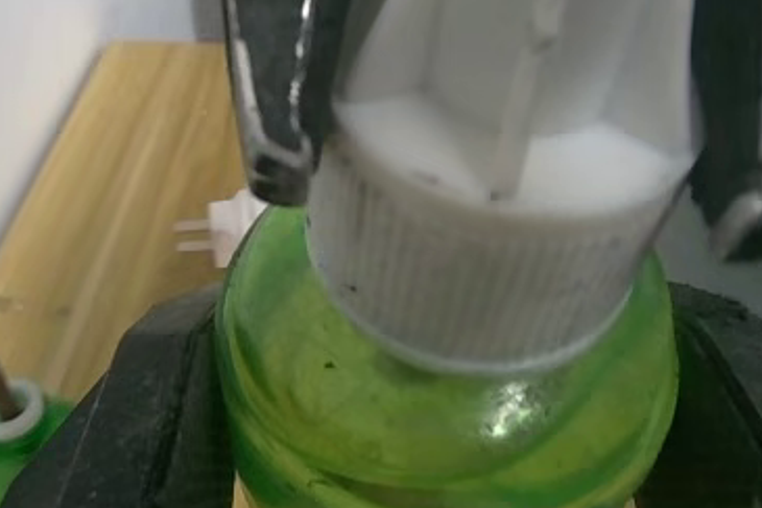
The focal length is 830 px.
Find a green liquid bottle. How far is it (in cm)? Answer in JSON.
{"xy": [424, 494], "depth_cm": 6.3}
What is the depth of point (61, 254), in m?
0.397
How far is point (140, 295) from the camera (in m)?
0.378
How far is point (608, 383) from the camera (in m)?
0.064
